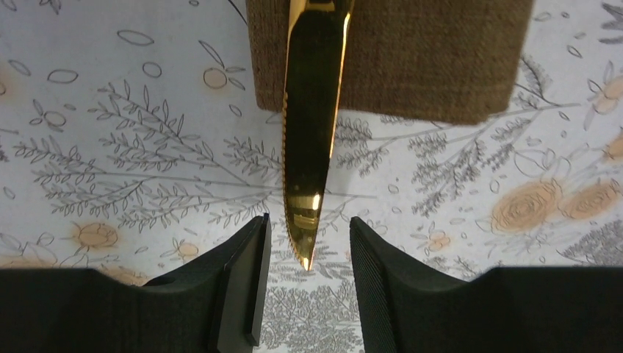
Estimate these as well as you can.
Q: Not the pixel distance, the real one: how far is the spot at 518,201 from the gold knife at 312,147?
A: 13.6 cm
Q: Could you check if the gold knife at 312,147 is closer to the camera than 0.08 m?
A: no
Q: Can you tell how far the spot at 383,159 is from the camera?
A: 15.0 cm
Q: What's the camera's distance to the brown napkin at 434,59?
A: 8.9 cm
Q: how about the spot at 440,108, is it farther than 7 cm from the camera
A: yes
